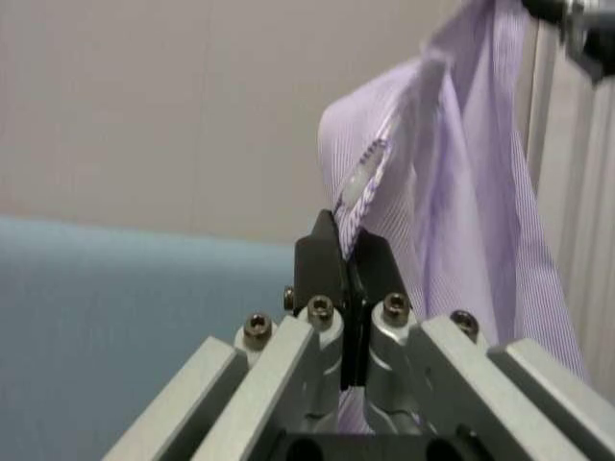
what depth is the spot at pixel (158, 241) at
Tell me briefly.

Seen from the camera, the spot at pixel (158, 241) lies at a depth of 43.6 centimeters.

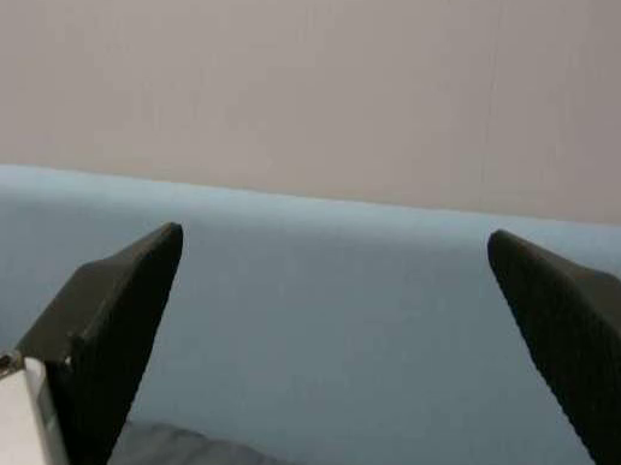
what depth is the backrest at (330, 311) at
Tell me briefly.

Seen from the camera, the backrest at (330, 311) lies at a depth of 67.7 centimeters.

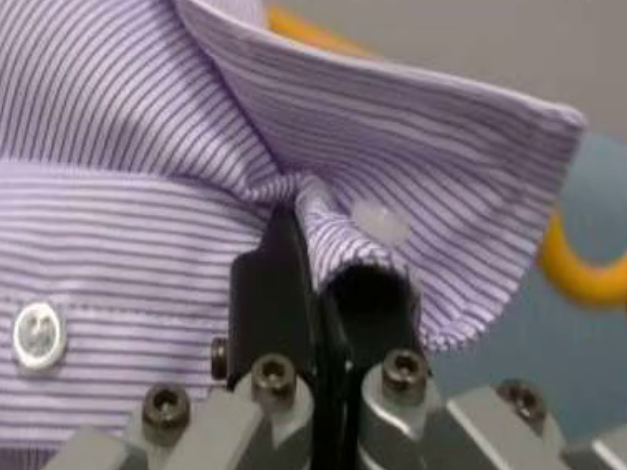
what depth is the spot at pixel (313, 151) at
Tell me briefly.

Seen from the camera, the spot at pixel (313, 151) lies at a depth of 13.3 centimeters.

